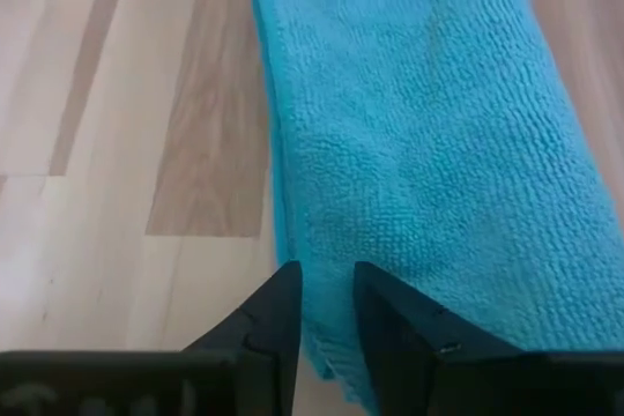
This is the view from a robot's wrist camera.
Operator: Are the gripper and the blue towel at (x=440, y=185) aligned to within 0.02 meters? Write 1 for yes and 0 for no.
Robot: 0
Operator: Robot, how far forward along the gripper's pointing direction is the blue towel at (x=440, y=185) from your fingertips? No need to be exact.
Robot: 3 centimeters
